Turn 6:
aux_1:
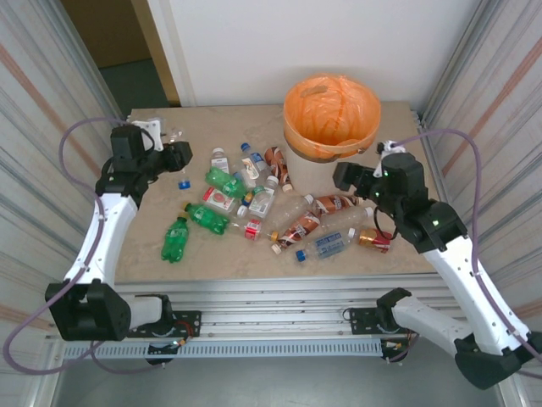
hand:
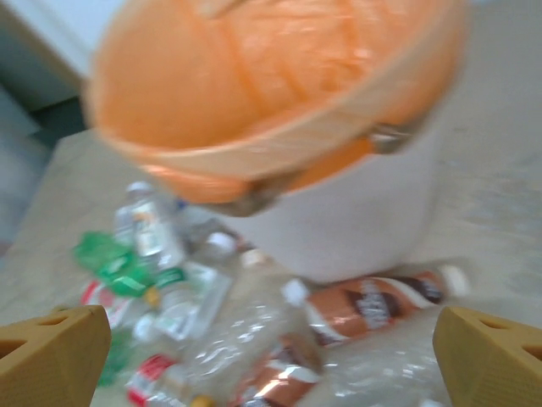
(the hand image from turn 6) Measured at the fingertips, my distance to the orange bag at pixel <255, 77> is 35.5 cm.
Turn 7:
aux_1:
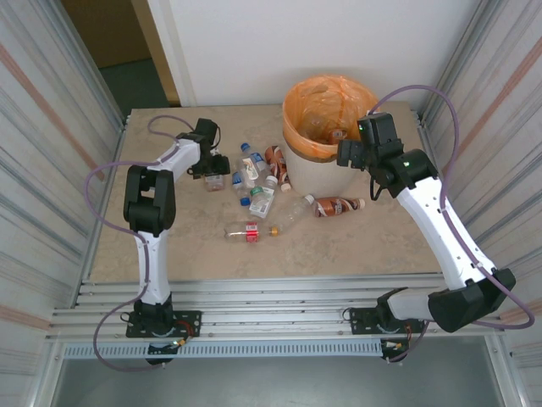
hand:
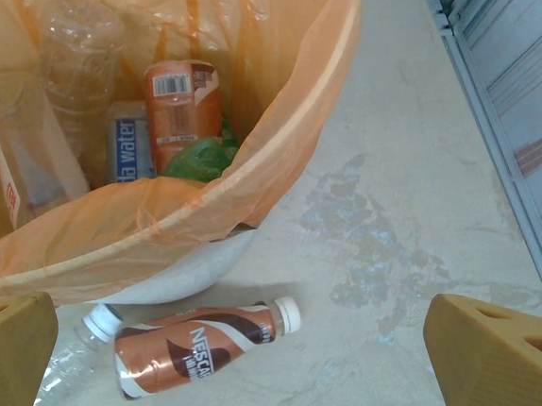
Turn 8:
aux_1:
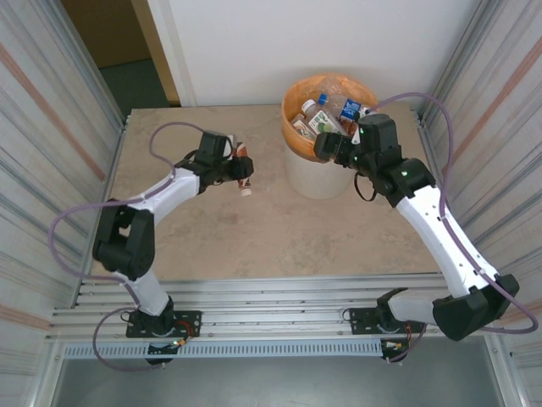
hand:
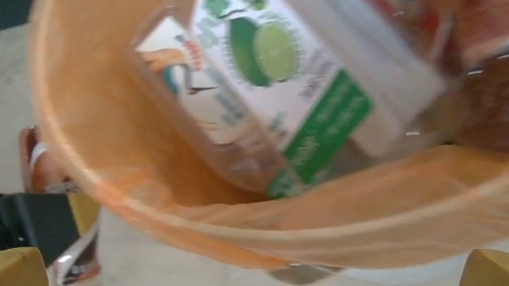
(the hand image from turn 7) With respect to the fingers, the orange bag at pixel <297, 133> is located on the right.
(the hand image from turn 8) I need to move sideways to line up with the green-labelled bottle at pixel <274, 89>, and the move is 0.8 cm to the right.
